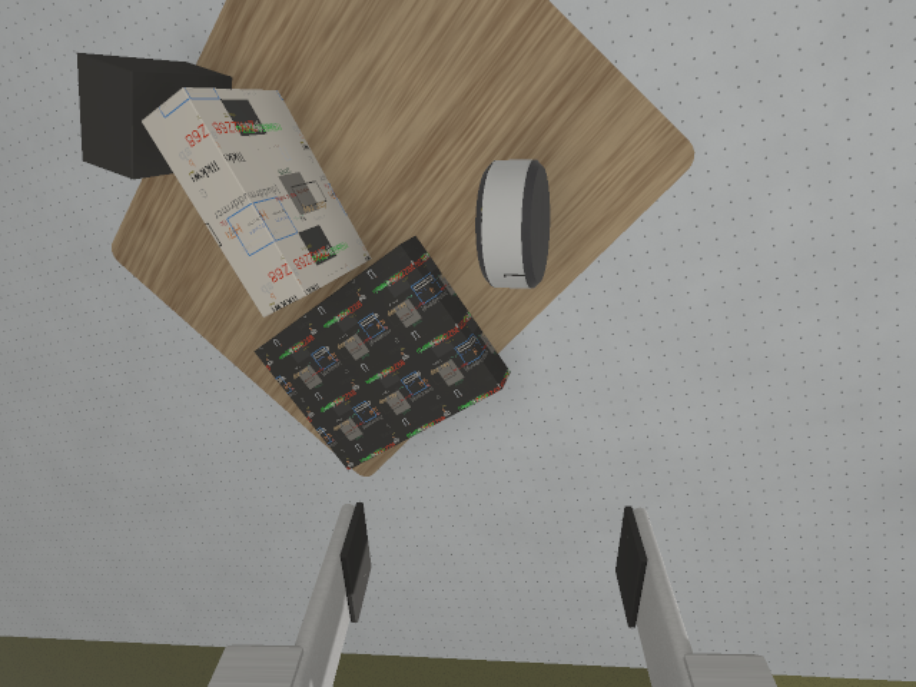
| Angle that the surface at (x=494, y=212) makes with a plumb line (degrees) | 69° |
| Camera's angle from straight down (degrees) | 29° |
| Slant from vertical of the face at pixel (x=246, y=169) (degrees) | 0° |
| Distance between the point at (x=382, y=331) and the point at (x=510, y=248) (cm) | 15 centimetres |
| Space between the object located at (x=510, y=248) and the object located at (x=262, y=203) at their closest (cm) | 11 centimetres |
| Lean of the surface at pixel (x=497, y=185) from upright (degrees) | 44° |
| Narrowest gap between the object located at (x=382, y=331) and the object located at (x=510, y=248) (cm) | 5 centimetres |
